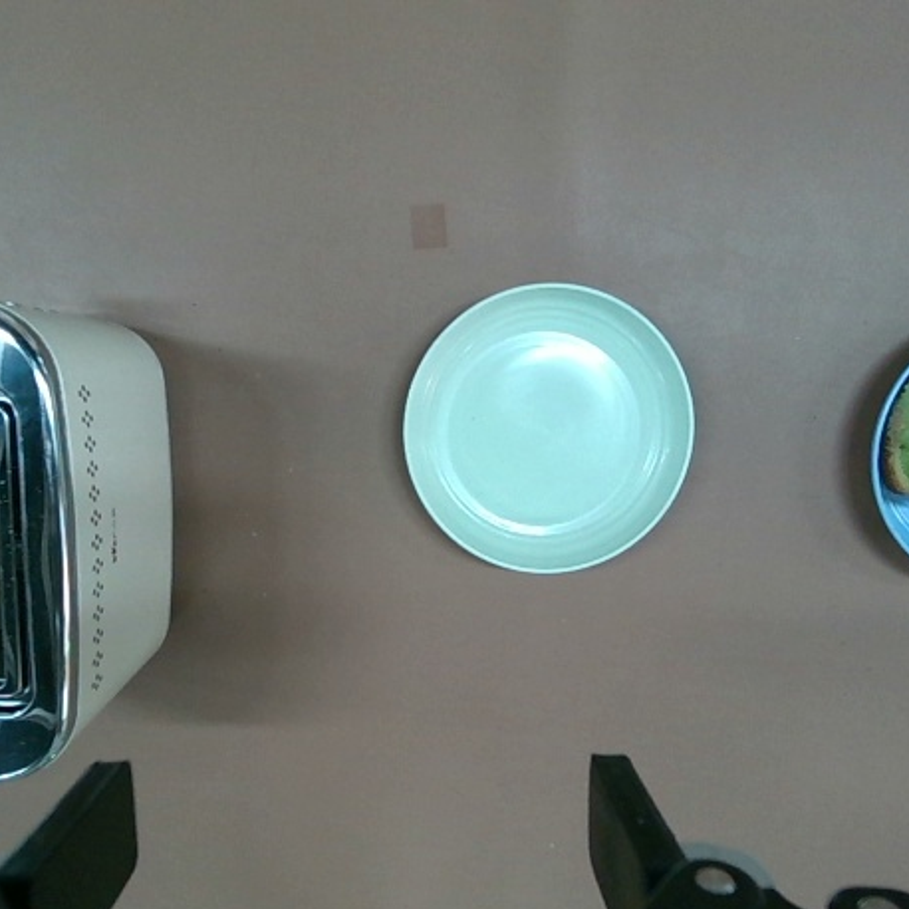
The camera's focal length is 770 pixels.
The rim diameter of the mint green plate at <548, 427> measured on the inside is 18.4 cm.
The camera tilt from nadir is 6°.
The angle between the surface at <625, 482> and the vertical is 78°.
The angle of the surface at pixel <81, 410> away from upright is 3°.
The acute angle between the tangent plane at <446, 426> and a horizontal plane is 15°.
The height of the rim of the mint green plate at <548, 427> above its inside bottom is 1.3 cm.
